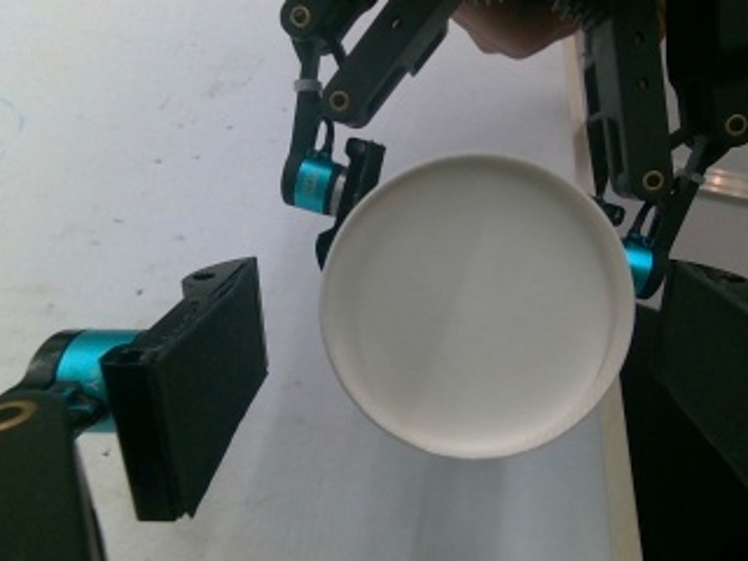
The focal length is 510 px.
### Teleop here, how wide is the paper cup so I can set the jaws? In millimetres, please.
around 54 mm

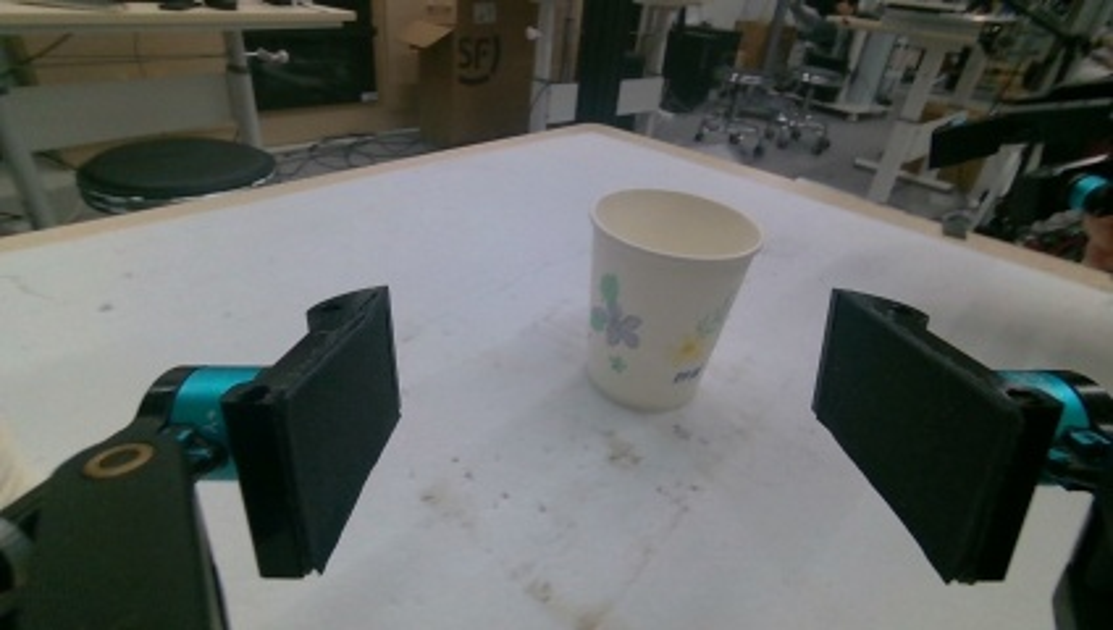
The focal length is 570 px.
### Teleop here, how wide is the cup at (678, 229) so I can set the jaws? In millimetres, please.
around 56 mm

